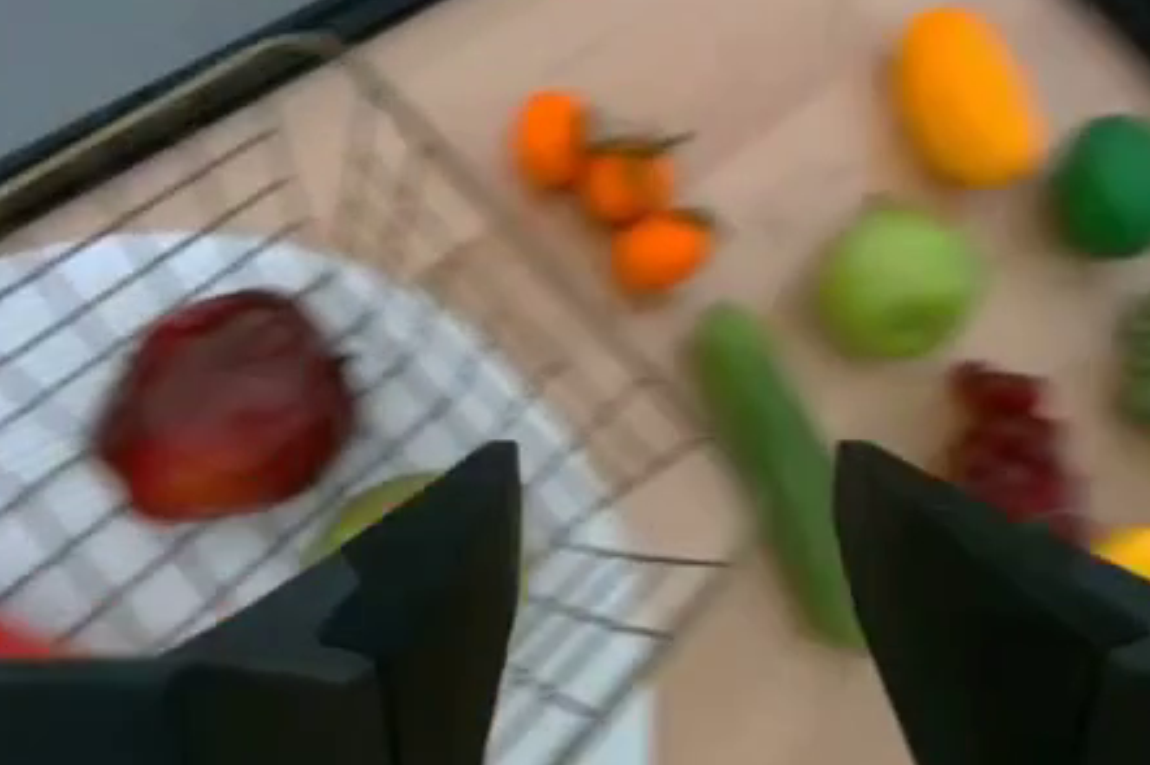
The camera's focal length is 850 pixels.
Of the dark-red fruit located at [222, 430] or the apple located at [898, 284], which would a right-moving sweep hit last?
Options: the apple | the dark-red fruit
the apple
Which side of the image centre is crowded by the apple, right or left?
Options: left | right
right
